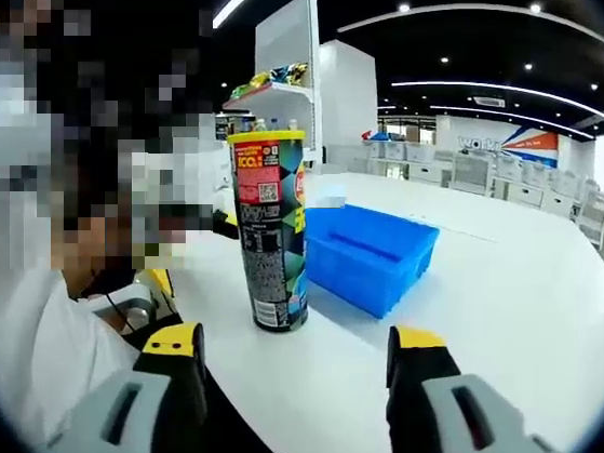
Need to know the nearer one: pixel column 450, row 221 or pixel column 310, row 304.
Pixel column 310, row 304

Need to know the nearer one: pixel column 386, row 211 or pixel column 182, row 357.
Pixel column 182, row 357

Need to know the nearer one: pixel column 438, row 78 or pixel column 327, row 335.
Pixel column 327, row 335

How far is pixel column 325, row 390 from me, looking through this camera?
~16.6 cm

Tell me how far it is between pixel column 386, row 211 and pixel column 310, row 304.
~44.5 cm

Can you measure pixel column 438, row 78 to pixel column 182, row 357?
~548.0 cm

